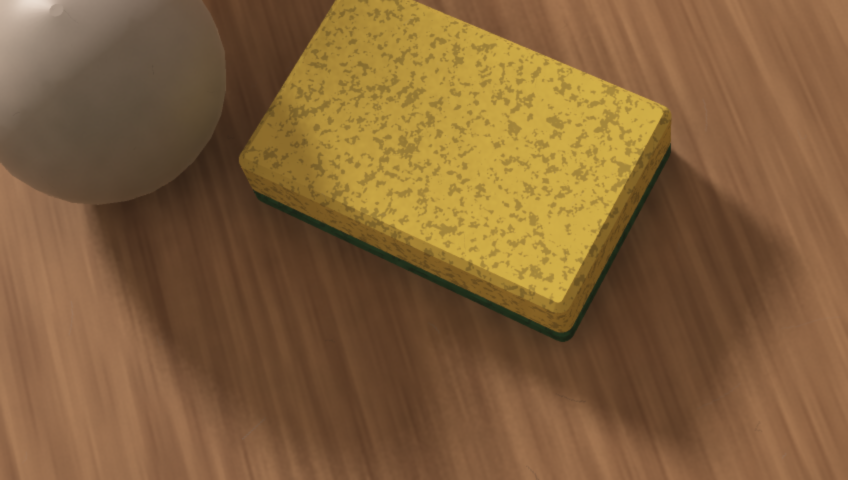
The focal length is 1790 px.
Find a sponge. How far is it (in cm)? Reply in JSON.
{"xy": [460, 158], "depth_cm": 45.1}
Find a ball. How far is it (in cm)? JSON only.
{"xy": [106, 94], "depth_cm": 43.0}
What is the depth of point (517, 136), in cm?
45.1
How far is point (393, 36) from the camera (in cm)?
46.6
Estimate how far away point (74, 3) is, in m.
0.432
